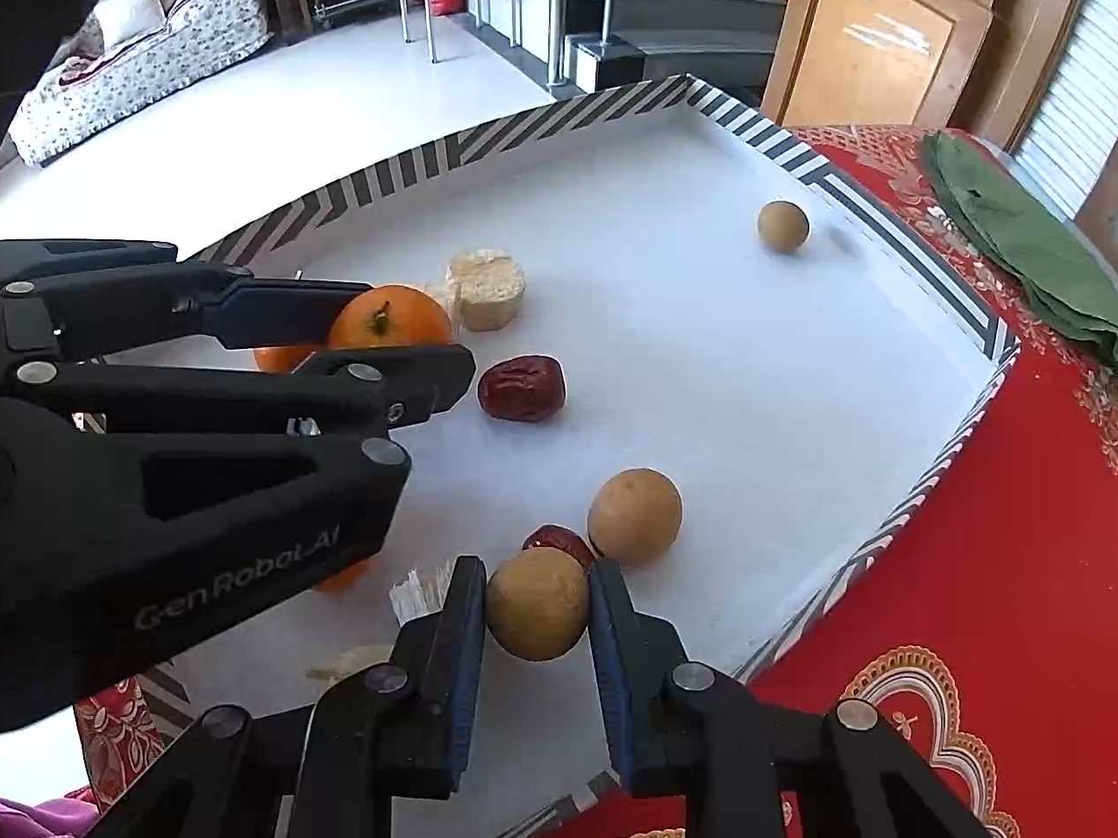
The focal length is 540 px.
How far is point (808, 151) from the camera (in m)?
0.211
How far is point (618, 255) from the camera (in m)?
0.214
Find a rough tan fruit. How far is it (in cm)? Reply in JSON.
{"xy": [538, 597], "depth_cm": 10.6}
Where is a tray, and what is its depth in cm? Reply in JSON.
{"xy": [807, 391], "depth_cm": 18.4}
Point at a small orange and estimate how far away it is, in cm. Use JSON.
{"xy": [382, 316], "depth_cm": 13.4}
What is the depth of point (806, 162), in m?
0.214
